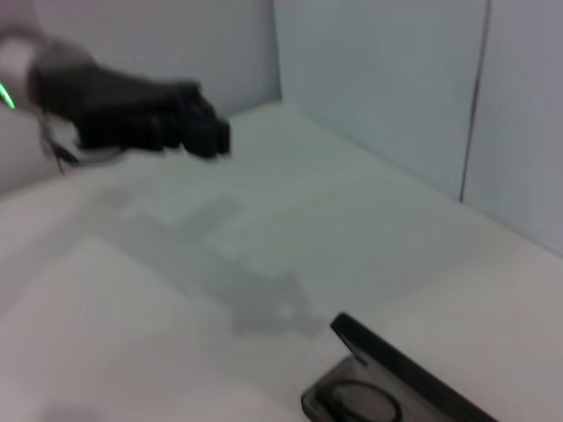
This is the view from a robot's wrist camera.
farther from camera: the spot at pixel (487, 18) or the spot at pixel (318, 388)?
spot at pixel (487, 18)
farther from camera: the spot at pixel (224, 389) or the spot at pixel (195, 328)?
spot at pixel (195, 328)
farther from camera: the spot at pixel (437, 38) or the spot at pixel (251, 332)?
spot at pixel (437, 38)
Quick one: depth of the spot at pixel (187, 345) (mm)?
539
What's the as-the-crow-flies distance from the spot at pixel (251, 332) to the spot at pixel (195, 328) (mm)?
61
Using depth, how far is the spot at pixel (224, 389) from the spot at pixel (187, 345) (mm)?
77
